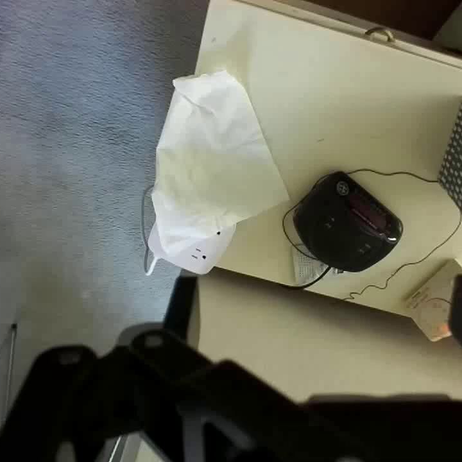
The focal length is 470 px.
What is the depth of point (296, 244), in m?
0.664
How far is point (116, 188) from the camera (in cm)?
141.4
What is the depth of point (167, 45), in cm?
120.7
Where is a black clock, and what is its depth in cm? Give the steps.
Position in the image: (346, 222)
Edge pixels: (306, 194), (381, 259)
Size in pixels = √((381 - 306)² + (259 - 194)²) = 99 px
Physical size ≈ 12.7 cm
Distance = focal length · physical size / size in pixels = 470 · 12.7 / 99 = 60.3 cm
